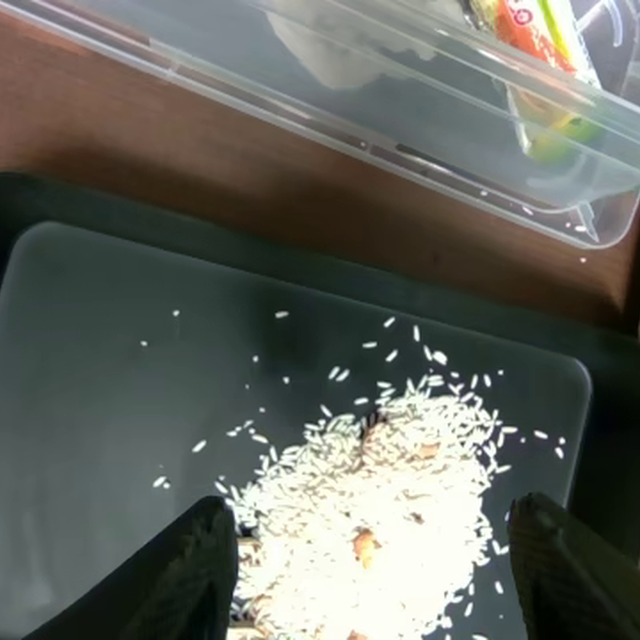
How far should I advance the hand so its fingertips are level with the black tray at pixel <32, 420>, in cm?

11

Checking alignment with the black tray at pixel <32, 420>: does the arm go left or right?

left

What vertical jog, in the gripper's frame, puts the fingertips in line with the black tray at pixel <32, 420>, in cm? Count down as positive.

6

